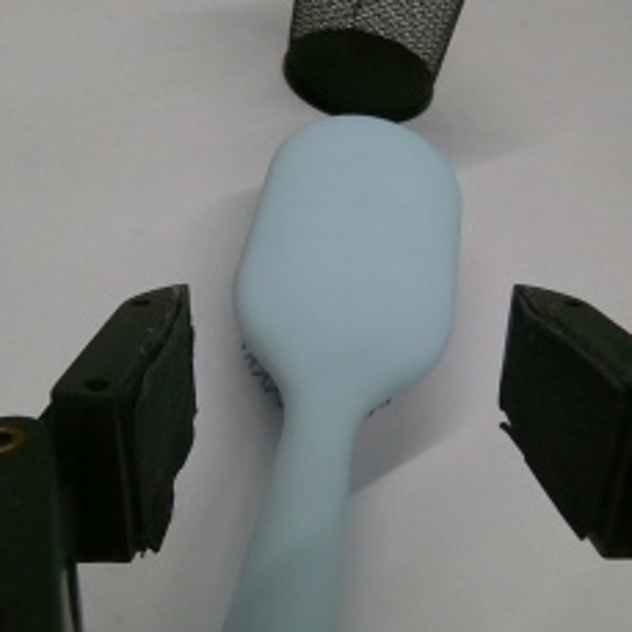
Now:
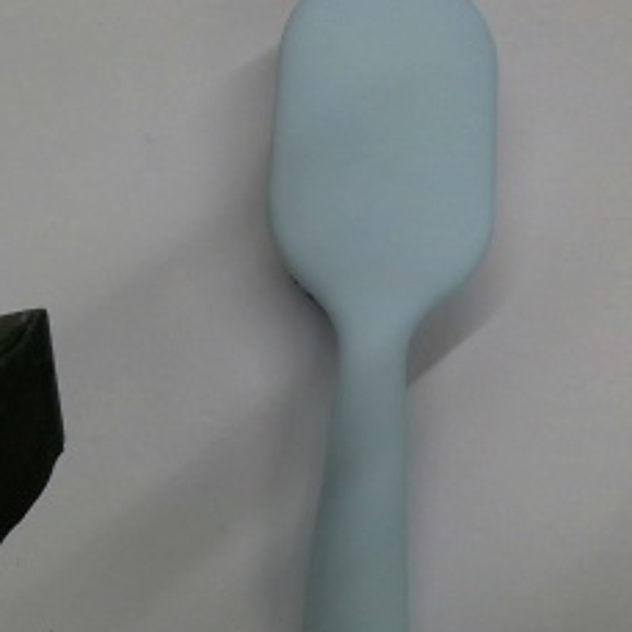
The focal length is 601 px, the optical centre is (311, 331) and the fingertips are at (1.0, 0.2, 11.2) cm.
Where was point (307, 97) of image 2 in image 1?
[288, 197]
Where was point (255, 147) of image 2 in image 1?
[235, 255]
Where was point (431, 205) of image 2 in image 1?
[393, 298]
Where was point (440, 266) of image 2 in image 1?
[395, 354]
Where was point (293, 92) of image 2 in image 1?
[275, 192]
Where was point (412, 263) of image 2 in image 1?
[369, 347]
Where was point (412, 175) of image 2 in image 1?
[378, 270]
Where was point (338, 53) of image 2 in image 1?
[320, 168]
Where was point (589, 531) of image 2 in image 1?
out of view
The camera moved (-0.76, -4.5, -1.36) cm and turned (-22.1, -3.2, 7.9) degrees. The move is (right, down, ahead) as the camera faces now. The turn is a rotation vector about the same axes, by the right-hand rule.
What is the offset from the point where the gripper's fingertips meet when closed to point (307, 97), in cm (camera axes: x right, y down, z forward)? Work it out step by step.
Same point in image 1: (288, 197)
Lens distortion: small
Corrected for the turn = (288, 197) rotated by (22.1, 3.2, -7.9) degrees = (281, -80)
Disparity in y = -80 - 97 = -177 px
Pixels from centre = -80 - 331 = -411 px
Depth = (focal length × move down - pixels from centre × move ahead) / disparity = (601 × (-4.5) - (-411) × (-1.36)) / (-177) = (-2704.5 - 558.96) / (-177) = -3263.46 / (-177) = 18.4 cm
Right of the camera = (x - centre x) × depth / focal length = (307 - 311) × 18.4 / 601 = -0.1 cm
Down from the camera = (y - centre y) × depth / focal length = (97 - 331) × 18.4 / 601 = -7.2 cm
Offset = (right, down, depth) - fingertips = (-0.1, -7.2, 18.4) - (1.0, 0.2, 11.2) = (-1.1, -7.4, 7.2) cm
If I closed now, would that point be between the fingertips? no
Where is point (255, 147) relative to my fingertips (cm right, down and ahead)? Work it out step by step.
Same point in image 1: (235, 255)
Lens distortion: small
Corrected for the turn = (235, 255) rotated by (22.1, 3.2, -7.9) degrees = (233, 7)
Disparity in y = 7 - 147 = -140 px
Pixels from centre = 7 - 331 = -324 px
Depth = (focal length × move down - pixels from centre × move ahead) / disparity = (601 × (-4.5) - (-324) × (-1.36)) / (-140) = (-2704.5 - 440.64) / (-140) = -3145.14 / (-140) = 22.5 cm
Right of the camera = (x - centre x) × depth / focal length = (255 - 311) × 22.5 / 601 = -2.1 cm
Down from the camera = (y - centre y) × depth / focal length = (147 - 331) × 22.5 / 601 = -6.9 cm
Offset = (right, down, depth) - fingertips = (-2.1, -6.9, 22.5) - (1.0, 0.2, 11.2) = (-3.1, -7.1, 11.3) cm
If I closed now, would that point be between the fingertips? no
